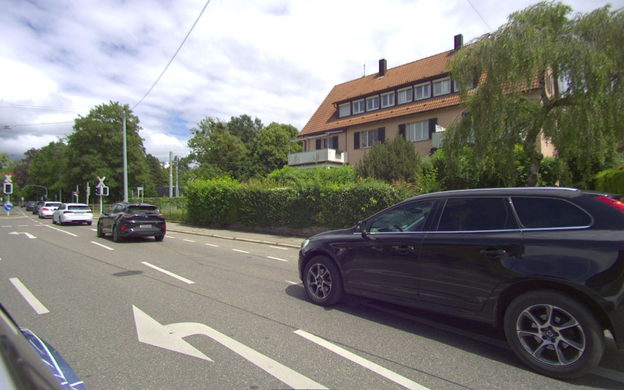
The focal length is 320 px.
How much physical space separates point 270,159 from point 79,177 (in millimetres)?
32319

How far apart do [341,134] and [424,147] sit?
6.91m

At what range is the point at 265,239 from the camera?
42.8 feet

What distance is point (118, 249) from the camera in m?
9.95

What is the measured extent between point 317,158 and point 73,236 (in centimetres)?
1555

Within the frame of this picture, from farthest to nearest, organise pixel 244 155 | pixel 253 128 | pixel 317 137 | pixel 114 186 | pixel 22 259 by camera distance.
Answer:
pixel 253 128, pixel 244 155, pixel 114 186, pixel 317 137, pixel 22 259

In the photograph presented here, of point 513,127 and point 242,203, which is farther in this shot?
point 242,203

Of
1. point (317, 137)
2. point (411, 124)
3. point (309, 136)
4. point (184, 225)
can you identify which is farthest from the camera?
point (317, 137)

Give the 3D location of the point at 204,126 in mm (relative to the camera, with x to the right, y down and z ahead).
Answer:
(-18805, -11967, 59180)

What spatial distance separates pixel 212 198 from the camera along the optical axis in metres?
18.0

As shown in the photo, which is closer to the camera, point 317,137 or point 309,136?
point 309,136

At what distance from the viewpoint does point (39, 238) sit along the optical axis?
1294 cm

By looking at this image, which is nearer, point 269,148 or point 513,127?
point 513,127

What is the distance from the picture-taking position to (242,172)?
65.9 meters

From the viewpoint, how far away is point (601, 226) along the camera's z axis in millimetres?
2708

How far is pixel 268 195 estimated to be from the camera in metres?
15.1

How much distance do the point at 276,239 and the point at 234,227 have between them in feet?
17.5

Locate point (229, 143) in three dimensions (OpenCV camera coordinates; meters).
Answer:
(-14.01, -8.74, 58.35)

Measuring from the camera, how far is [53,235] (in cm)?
1410

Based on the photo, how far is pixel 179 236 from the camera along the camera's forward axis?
48.8 ft

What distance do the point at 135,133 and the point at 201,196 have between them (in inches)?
1764

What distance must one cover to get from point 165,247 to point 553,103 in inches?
495

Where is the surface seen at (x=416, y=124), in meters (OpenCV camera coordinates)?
(7.43, -4.59, 22.12)
